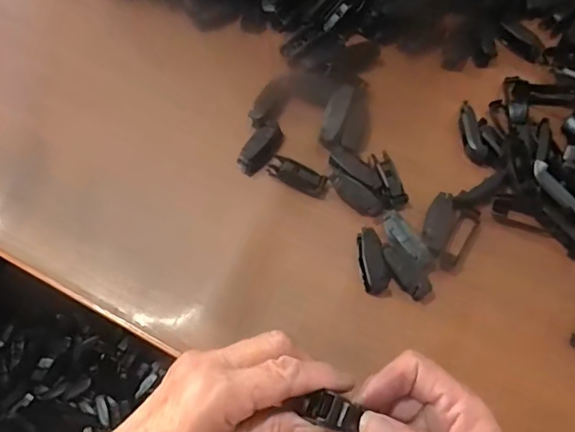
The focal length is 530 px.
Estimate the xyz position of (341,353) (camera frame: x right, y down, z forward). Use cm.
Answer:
(3.9, 9.9, 37.7)

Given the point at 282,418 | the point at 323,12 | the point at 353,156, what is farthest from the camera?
the point at 323,12

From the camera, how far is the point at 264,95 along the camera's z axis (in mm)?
449

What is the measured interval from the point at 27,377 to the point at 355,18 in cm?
79.8

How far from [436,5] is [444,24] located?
19 millimetres

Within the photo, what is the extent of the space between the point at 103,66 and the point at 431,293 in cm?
35.1

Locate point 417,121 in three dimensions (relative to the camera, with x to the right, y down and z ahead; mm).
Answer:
(112, -81, 454)

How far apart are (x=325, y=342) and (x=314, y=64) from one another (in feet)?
0.788

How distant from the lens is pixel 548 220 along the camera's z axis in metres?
0.415

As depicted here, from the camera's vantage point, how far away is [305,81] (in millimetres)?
455

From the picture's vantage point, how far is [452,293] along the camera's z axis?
0.408 metres

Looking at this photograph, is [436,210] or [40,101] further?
[40,101]

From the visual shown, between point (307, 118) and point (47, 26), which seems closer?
point (307, 118)

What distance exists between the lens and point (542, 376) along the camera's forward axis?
389mm

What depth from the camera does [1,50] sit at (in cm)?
47.9

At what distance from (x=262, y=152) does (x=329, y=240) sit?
3.62 inches

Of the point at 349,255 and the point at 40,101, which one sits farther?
the point at 40,101

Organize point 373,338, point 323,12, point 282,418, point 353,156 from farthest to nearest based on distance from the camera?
point 323,12
point 353,156
point 373,338
point 282,418

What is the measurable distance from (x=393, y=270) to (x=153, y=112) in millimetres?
250

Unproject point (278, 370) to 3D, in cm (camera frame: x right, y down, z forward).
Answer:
(-0.5, 7.7, 26.1)

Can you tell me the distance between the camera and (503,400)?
0.387 m

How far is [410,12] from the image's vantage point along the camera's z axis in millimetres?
481

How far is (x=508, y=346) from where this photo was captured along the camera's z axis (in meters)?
0.398
